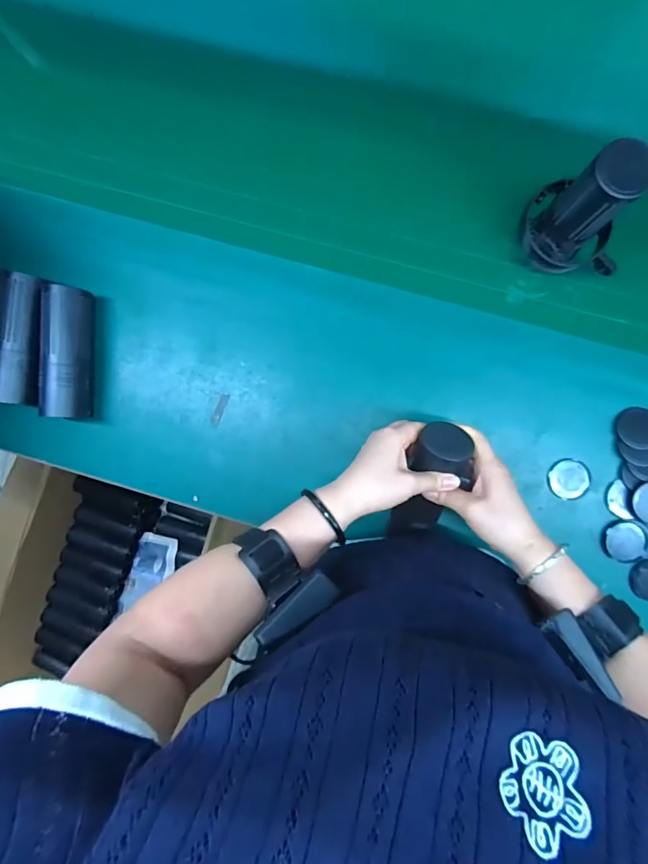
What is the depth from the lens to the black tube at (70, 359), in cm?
55.6
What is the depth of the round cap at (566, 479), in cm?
54.0
